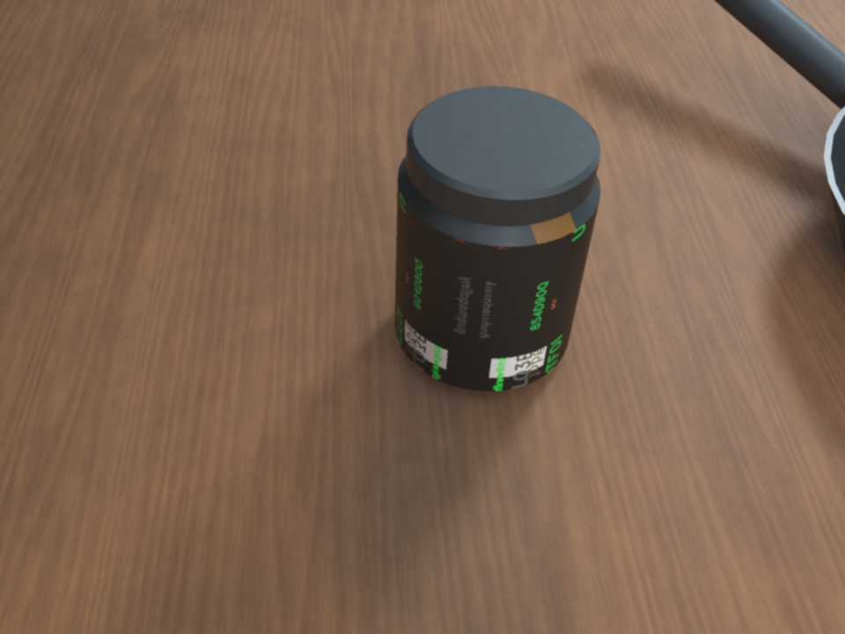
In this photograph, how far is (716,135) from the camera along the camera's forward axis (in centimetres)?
51.9

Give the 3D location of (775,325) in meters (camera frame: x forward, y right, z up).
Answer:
(0.413, 0.159, -0.004)

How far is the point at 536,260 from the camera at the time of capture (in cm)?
32.3

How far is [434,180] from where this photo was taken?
1.027 feet

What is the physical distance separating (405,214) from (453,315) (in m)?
0.043

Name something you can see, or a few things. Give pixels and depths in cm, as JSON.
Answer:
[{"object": "jar", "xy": [493, 234], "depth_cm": 31.6}]

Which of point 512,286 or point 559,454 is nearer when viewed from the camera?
point 512,286

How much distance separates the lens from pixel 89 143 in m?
0.491

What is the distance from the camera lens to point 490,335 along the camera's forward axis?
0.348 metres

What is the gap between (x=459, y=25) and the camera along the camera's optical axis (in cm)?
59.8

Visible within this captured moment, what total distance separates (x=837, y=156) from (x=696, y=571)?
0.232m

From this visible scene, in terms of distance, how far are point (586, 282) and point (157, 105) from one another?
26.6cm

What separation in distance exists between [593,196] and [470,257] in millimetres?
53

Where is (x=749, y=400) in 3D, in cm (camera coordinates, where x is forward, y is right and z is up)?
(38.1, 13.6, -3.5)

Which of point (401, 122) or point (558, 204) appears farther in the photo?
point (401, 122)

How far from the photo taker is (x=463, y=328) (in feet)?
1.142

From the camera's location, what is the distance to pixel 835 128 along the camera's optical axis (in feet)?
1.465

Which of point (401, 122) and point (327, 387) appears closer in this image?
point (327, 387)
